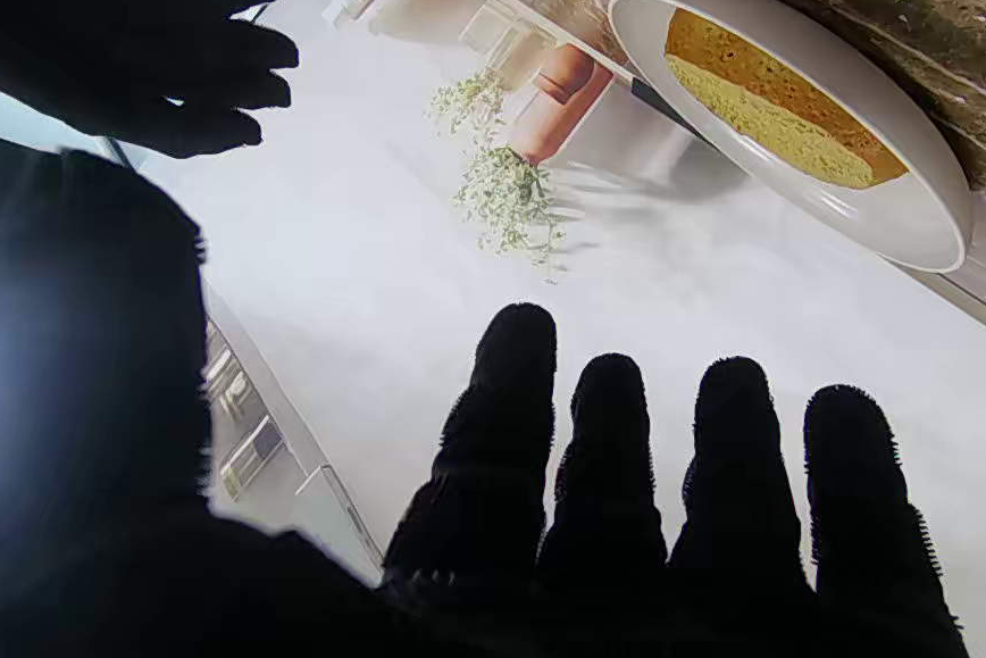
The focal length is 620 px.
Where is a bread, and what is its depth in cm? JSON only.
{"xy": [745, 86], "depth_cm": 33.5}
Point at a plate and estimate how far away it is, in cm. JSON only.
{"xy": [908, 217], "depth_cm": 34.8}
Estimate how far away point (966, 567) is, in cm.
54.9
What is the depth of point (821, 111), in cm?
30.0
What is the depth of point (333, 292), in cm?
86.2
